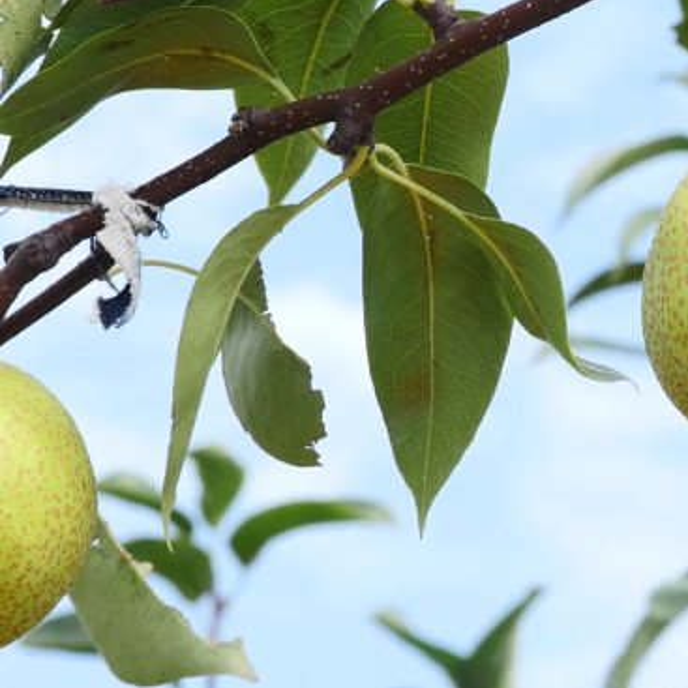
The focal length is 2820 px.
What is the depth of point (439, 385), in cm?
77.6
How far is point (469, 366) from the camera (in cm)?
77.4
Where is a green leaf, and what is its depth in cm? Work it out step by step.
Position in the image: (428, 329)
Edges: (417, 171), (420, 527)
Size in pixels = sqrt((420 - 417)^2 + (527 - 171)^2) = 356 px
Real size ≈ 9.8 cm
Depth = focal length * real size / size in pixels = 2820 * 9.8 / 356 = 77.6 cm
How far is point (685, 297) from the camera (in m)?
0.658
